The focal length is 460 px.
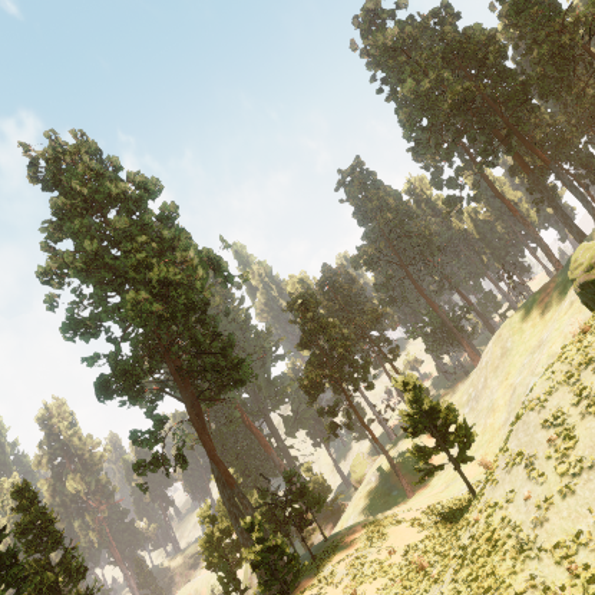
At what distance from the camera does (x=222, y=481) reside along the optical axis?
119 feet

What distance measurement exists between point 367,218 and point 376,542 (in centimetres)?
5351

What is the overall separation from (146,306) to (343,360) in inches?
1041

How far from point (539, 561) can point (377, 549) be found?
16813mm

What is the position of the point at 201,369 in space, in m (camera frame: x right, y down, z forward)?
(-7.84, 5.68, 37.44)

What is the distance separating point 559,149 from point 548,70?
48.0 feet

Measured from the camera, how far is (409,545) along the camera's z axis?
27.3m

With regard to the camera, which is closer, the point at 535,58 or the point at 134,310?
the point at 134,310

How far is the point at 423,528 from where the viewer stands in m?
29.8

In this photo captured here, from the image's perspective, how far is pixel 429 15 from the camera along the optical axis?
50.9m

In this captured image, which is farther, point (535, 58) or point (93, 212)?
point (535, 58)

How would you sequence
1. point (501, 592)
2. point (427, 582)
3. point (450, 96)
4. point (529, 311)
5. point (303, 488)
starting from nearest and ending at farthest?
1. point (501, 592)
2. point (427, 582)
3. point (303, 488)
4. point (450, 96)
5. point (529, 311)

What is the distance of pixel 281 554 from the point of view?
25.9m

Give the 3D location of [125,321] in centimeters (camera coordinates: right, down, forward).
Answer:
(-1450, 192, 3851)

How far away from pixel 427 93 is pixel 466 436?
4294 centimetres

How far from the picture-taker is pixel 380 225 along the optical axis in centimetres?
6793

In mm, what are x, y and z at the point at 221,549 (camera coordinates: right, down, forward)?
(-6944, 22691, 42712)

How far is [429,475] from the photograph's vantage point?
2914 centimetres

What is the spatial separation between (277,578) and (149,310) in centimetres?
1851

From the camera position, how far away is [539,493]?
16.0 meters

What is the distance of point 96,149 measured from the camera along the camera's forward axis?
42.7 metres

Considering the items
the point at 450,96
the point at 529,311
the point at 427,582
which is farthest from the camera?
the point at 529,311

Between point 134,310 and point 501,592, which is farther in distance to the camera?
point 134,310
